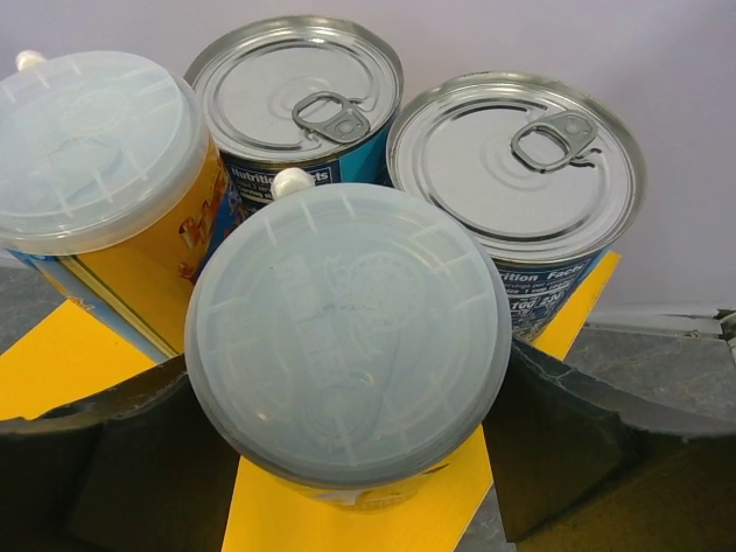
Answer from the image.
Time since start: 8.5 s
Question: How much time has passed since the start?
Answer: 8.5 seconds

Question: How much distance separates the camera from pixel (x=678, y=166)?
Answer: 39.4 centimeters

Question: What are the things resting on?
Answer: They are on a bright yellow sheet over a grey surface, next to a pale wall.

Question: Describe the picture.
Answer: Two metal cans with pull tabs and two containers with translucent plastic lids stand close together, with dark gripper fingers on either side of the nearest one.

Question: Tell me the distance from the camera to the point at pixel (x=345, y=335).
Answer: 8.6 centimeters

Question: What is the distance between the point at pixel (x=345, y=335) and pixel (x=374, y=397), measured point to point?
Answer: 1.3 centimeters

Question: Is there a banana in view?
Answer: No, there is no banana in view.

